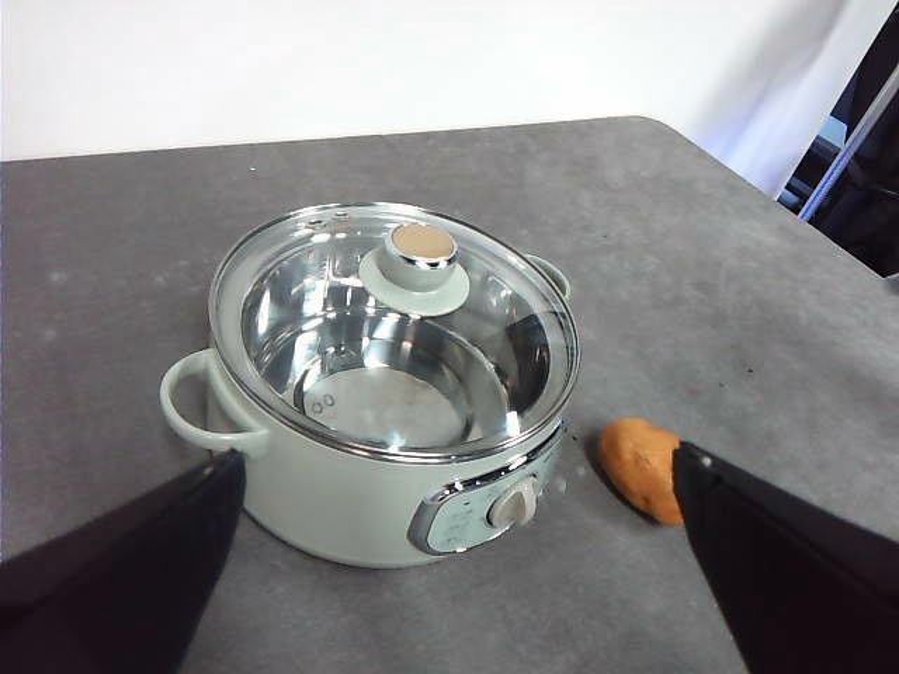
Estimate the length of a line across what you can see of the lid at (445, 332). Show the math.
Physical span ≈ 23.8 cm
Edge pixels: (212, 332), (575, 332)
Span in pixels = 575 - 212 = 363 px
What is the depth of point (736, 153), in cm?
139.9
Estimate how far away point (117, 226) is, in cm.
62.8
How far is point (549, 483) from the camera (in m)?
0.518
